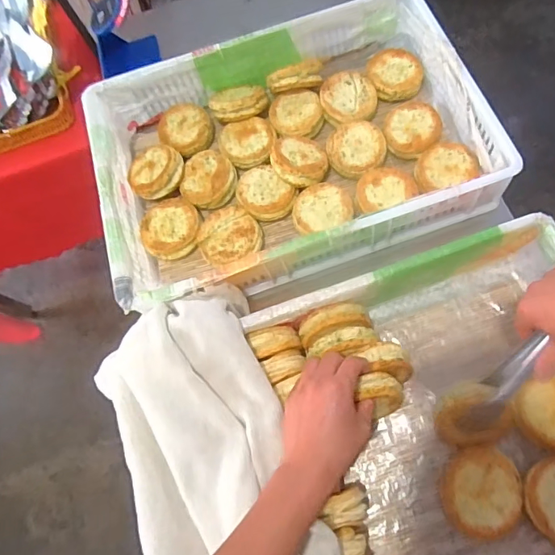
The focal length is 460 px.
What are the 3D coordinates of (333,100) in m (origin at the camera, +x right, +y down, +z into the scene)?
(0.098, -0.310, 0.784)

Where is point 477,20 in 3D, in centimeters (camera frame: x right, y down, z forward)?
(88.8, -114.2, 191.0)

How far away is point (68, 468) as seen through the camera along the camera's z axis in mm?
1590

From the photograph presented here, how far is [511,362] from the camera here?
1.755ft

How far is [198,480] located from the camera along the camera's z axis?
0.548 meters

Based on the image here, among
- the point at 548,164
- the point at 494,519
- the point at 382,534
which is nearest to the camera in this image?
the point at 494,519

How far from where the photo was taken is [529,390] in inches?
23.52

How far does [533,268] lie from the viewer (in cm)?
64.5

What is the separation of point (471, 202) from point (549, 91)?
61.18 inches

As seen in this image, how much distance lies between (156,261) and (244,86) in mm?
355

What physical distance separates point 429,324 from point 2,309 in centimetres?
149.5

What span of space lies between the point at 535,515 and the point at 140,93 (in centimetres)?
86.4

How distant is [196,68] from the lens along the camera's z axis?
79.7 cm

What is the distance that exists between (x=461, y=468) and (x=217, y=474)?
0.990 ft

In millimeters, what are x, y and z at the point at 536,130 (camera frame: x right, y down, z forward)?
(1081, -616, 1804)

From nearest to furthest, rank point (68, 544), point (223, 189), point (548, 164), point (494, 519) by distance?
1. point (494, 519)
2. point (223, 189)
3. point (68, 544)
4. point (548, 164)

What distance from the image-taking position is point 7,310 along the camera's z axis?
65.46 inches

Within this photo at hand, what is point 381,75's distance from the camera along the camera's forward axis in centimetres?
78.4

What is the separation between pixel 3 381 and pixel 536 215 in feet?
5.646

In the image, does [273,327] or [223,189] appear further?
[223,189]

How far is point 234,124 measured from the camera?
813 millimetres

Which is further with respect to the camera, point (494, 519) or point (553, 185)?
point (553, 185)

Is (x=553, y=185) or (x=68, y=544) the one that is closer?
(x=68, y=544)
